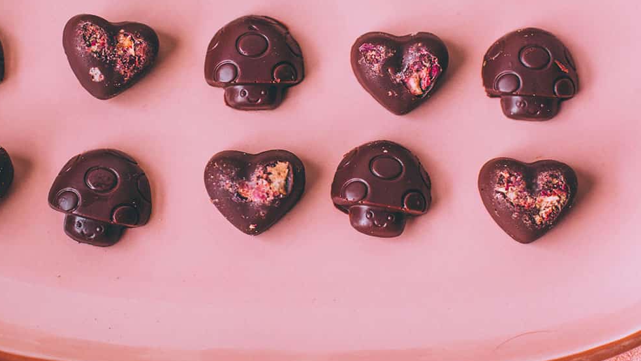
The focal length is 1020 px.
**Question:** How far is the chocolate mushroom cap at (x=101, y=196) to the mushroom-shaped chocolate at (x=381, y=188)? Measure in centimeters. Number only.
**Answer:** 8.6

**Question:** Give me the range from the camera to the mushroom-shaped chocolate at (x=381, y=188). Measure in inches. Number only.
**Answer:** 12.3

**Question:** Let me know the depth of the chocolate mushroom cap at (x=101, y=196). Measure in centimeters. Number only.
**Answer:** 31.8

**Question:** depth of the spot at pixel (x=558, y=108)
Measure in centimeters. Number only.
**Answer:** 32.3

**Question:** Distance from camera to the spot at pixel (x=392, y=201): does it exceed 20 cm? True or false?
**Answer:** True

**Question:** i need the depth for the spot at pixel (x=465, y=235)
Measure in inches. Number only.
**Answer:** 12.8

